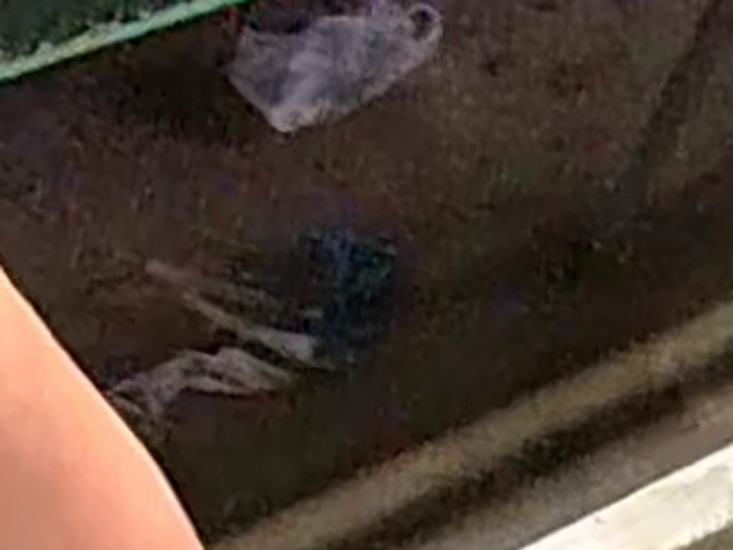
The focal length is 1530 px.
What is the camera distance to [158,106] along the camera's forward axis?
167.6cm

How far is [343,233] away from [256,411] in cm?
23.0

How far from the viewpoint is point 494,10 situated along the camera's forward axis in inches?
73.81

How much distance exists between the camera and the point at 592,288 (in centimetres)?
166.4

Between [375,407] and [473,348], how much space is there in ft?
0.452

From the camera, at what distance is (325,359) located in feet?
5.600

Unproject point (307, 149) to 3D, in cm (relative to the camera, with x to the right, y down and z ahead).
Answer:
(-6.6, -14.0, 169.4)

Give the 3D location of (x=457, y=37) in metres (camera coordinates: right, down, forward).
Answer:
(0.114, -0.297, 1.904)

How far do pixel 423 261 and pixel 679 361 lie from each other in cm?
30.9

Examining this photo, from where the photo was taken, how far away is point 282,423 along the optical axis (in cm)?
173.6

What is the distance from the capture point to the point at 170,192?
1.703 metres

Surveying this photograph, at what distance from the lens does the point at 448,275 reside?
5.494ft

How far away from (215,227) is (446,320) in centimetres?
27.8

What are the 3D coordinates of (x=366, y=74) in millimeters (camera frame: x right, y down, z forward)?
(0, -249, 1886)

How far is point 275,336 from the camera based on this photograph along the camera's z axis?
1.711 metres

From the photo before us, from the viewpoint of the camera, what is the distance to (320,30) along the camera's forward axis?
1852mm

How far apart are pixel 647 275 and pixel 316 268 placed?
0.369 m

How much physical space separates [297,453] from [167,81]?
445mm
